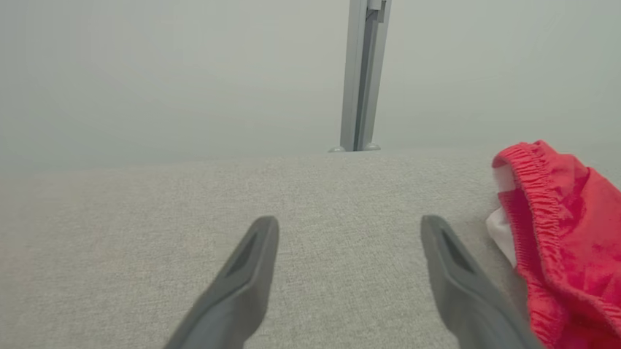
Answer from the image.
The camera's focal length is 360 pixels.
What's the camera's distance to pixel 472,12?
619 millimeters
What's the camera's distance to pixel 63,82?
574 millimeters
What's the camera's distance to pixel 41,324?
195 millimeters
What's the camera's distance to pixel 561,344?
164 millimeters
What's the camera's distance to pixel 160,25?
557 millimeters
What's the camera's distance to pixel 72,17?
532 millimeters
